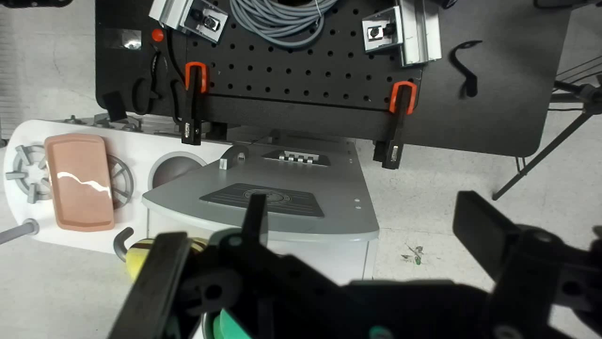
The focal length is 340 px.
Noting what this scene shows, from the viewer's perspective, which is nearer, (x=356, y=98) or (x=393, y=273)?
(x=356, y=98)

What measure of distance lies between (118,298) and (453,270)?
48.77 inches

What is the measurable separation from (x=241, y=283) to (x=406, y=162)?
1027mm

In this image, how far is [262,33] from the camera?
43.2cm

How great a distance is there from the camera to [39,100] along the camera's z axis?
1303mm

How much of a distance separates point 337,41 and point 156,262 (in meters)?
0.392

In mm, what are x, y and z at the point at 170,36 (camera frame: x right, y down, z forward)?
(-176, -180, 469)

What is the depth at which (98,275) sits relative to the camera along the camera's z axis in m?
1.350

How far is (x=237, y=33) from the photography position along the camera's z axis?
45.1cm

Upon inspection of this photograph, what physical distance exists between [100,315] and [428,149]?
139.1cm

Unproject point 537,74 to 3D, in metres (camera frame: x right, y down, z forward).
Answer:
(0.285, -0.114, 0.414)

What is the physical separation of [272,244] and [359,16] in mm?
291

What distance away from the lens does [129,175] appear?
0.777 metres

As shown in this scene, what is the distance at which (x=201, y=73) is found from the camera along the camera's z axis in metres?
0.463

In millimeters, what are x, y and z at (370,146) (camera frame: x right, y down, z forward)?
(219, -71, 1075)

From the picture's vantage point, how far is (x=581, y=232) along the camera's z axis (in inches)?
39.93

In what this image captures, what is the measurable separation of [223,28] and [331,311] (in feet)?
1.466

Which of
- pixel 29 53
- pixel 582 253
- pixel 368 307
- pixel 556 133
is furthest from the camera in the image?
pixel 29 53

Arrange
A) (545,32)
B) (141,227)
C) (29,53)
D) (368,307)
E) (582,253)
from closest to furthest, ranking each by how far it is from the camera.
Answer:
(368,307)
(582,253)
(545,32)
(141,227)
(29,53)

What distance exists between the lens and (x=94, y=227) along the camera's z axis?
0.792 meters

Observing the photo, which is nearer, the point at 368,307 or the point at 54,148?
the point at 368,307

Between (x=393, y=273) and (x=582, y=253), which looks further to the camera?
(x=393, y=273)

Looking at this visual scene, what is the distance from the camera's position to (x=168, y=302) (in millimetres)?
86
